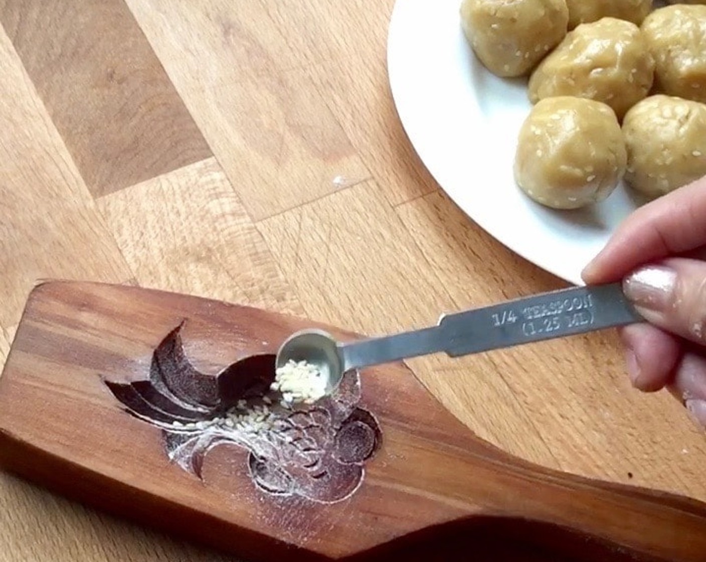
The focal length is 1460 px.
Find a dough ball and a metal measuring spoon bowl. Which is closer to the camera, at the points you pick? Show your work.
Dough ball: pixel (597, 65), depth ≈ 45.3 cm
Metal measuring spoon bowl: pixel (314, 354), depth ≈ 39.4 cm
Depths: 39.4 < 45.3
Closer to the camera: metal measuring spoon bowl
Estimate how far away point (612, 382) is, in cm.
42.3
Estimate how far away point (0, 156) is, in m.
0.446
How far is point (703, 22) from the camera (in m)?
0.465
